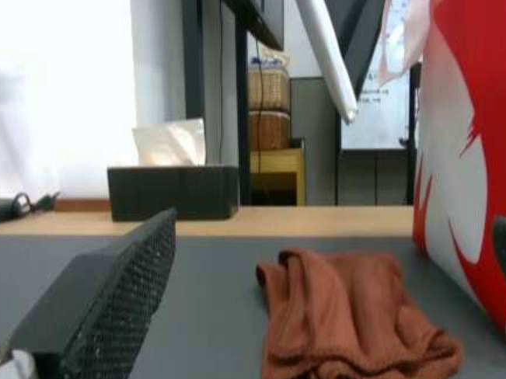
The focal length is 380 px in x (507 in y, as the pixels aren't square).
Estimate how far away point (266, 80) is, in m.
2.28
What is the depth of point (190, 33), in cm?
94.7
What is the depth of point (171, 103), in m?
1.06
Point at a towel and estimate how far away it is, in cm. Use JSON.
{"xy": [350, 331], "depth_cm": 24.9}
